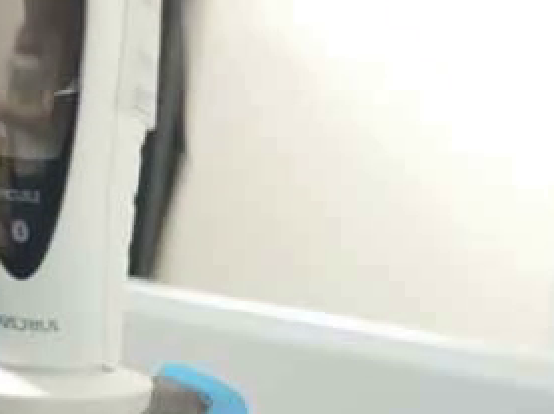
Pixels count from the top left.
The distance from the camera to the surface at <465, 18> is 1.12 meters.
Between the surface at <553, 217> and the pipette at <76, 303>, the one lying at greater depth is the surface at <553, 217>.
The surface at <258, 18> lies at roughly 1.26 meters from the camera.
For the surface at <473, 375> versus the surface at <297, 257>, closer to the camera is the surface at <473, 375>.
The distance from the camera to the surface at <441, 154> is 1.10 meters.
The picture puts the surface at <329, 371> at a depth of 0.32 meters.
A straight line from the surface at <297, 257> to the pipette at <76, 303> would be 1.06 meters long.
The surface at <553, 217> lies at a distance from the surface at <329, 371> of about 0.77 meters.
